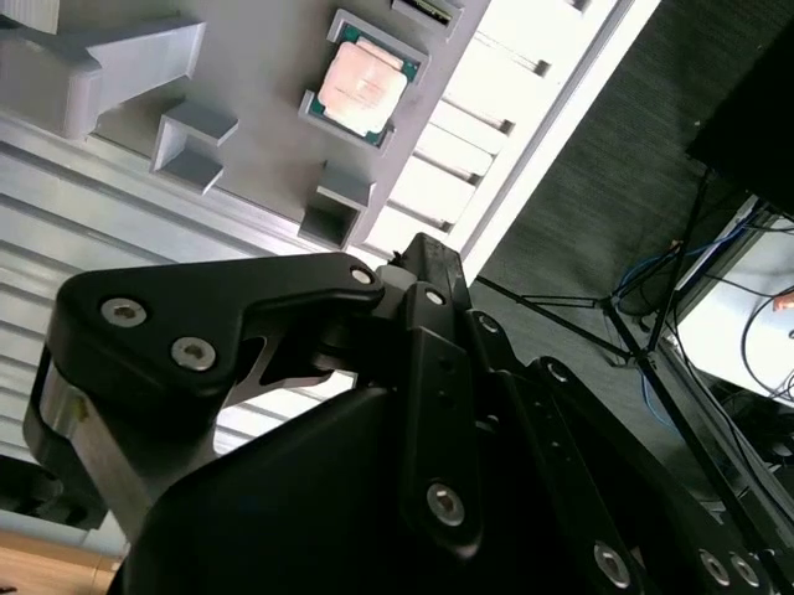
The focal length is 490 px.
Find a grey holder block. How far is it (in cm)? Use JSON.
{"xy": [189, 124], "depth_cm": 27.8}
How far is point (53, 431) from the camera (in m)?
0.081
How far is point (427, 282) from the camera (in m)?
0.135
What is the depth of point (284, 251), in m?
0.369
